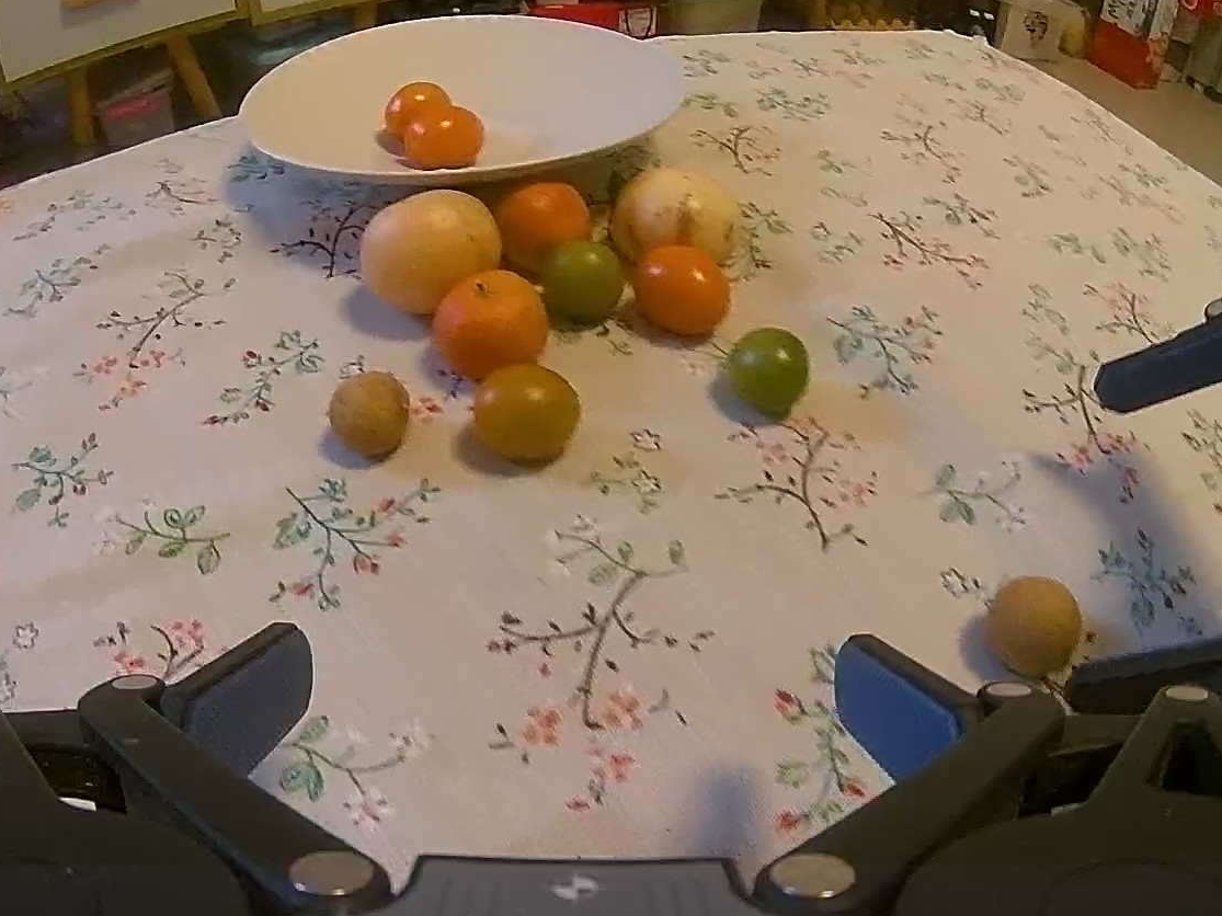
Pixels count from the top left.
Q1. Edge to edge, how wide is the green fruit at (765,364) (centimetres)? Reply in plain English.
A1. I'd say 2.7 centimeters.

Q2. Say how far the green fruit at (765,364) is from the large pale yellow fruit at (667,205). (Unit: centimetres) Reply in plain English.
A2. Close to 8.0 centimeters.

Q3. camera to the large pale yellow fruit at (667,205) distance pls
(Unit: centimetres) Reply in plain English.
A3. I'd estimate 29.3 centimeters.

